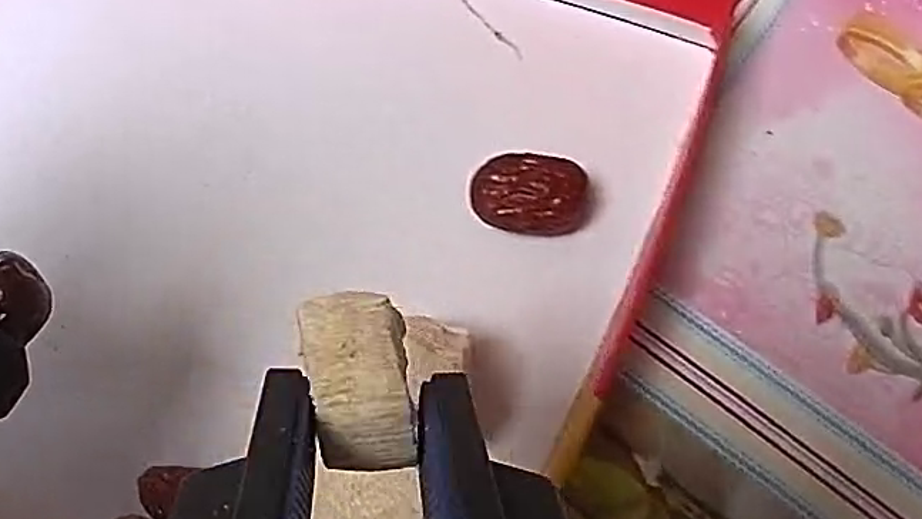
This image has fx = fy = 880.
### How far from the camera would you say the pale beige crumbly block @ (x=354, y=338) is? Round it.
0.12 metres.

